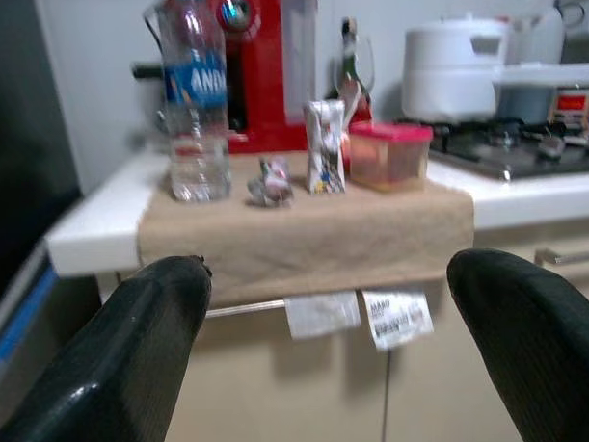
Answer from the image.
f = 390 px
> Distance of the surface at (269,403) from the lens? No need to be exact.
18 in
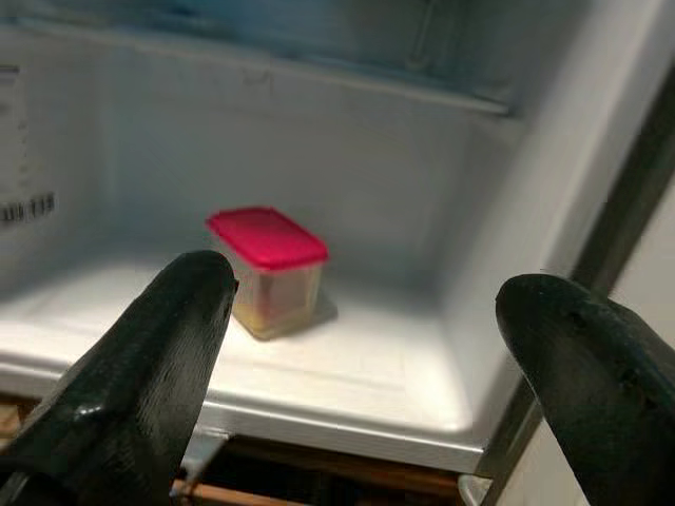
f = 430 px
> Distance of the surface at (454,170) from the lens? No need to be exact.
15 in
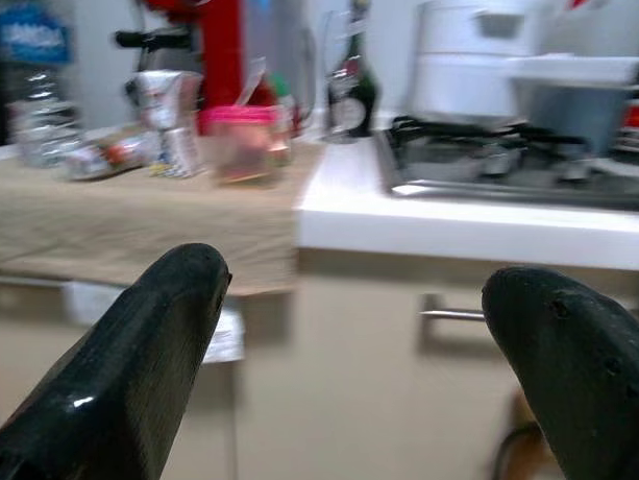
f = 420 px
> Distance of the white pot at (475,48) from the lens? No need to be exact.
22 in
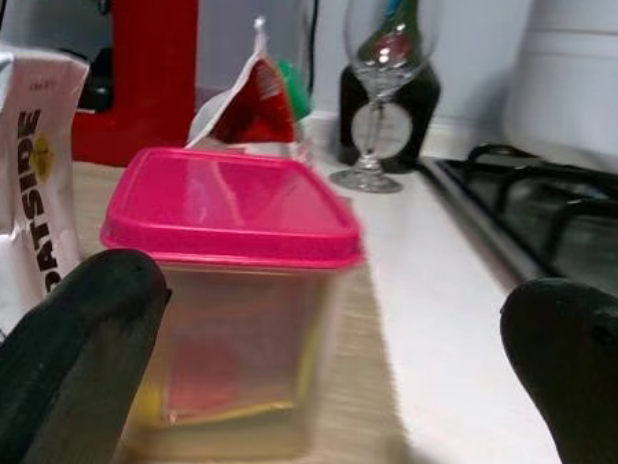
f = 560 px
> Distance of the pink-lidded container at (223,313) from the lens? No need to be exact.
5 in
